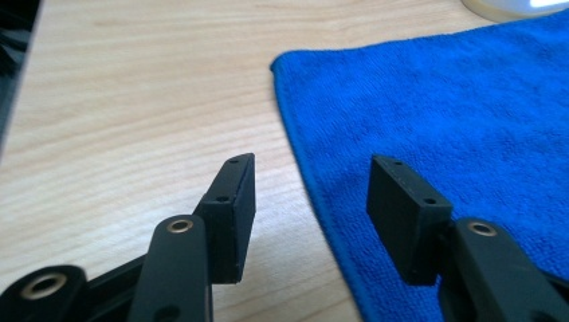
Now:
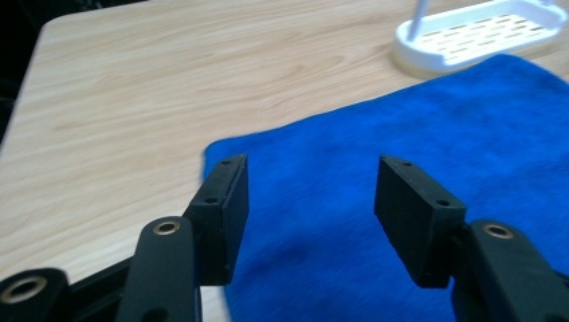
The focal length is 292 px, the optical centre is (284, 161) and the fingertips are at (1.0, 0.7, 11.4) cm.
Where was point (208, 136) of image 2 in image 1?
[273, 50]
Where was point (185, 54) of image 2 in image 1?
out of view
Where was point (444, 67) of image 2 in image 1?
[528, 9]
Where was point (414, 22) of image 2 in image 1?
out of view
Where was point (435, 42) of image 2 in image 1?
out of view
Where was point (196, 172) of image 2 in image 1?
[265, 82]
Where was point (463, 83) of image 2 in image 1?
[546, 29]
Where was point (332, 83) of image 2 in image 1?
[401, 15]
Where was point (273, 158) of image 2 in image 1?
[346, 79]
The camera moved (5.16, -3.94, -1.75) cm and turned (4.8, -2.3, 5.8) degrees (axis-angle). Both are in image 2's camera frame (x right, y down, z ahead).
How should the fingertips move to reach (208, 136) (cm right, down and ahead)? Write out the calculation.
In image 1: (273, 50)
Lens distortion: small
Corrected for the turn = (273, 50) rotated by (-4.8, 2.3, -5.8) degrees = (275, 78)
Parallax in x = 275 - 208 = 67 px
Pixels from centre = 275 - 284 = -9 px
Depth = (focal length * move right - pixels from centre * move ahead) / parallax = (292 * 5.16 - (-9) * (-1.75)) / 67 = (1506.72 - 15.75) / 67 = 1490.97 / 67 = 22.3 cm
Right of the camera = (x - centre x) * depth / focal length = (208 - 284) * 22.3 / 292 = -5.8 cm
Down from the camera = (y - centre y) * depth / focal length = (136 - 161) * 22.3 / 292 = -1.9 cm
From the fingertips = (right, down, depth) - fingertips = (-5.8, -1.9, 22.3) - (1.0, 0.7, 11.4) = (-6.8, -2.6, 10.9) cm
Between the fingers? no
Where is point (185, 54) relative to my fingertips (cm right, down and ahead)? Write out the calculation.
In image 1: out of view, so can't triangulate
Estimated depth ~ 30.2 cm
Right of the camera = (x - centre x) * depth / focal length = (185 - 284) * 30.2 / 292 = -10.2 cm
Down from the camera = (y - centre y) * depth / focal length = (54 - 161) * 30.2 / 292 = -11.1 cm
From the fingertips = (right, down, depth) - fingertips = (-10.2, -11.1, 30.2) - (1.0, 0.7, 11.4) = (-11.2, -11.8, 18.8) cm
Between the fingers? no
